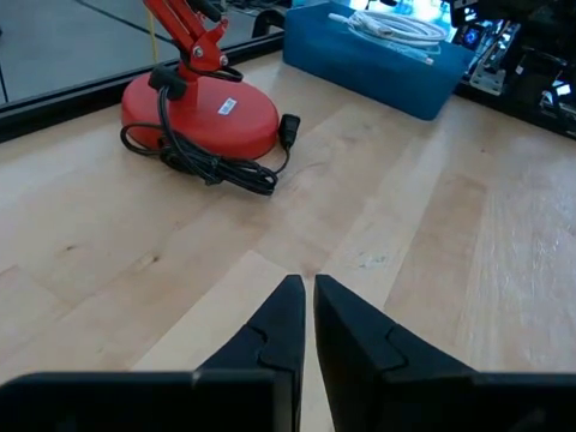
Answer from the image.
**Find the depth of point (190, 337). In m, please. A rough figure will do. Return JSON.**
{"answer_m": 0.21}

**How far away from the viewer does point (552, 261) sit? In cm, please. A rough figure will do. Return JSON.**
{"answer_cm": 34}

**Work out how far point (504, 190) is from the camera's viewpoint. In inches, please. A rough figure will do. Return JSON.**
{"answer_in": 17}

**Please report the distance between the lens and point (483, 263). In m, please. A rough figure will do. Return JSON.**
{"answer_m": 0.32}

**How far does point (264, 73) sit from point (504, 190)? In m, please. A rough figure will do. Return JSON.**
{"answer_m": 0.32}

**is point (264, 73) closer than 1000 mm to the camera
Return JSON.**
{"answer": true}

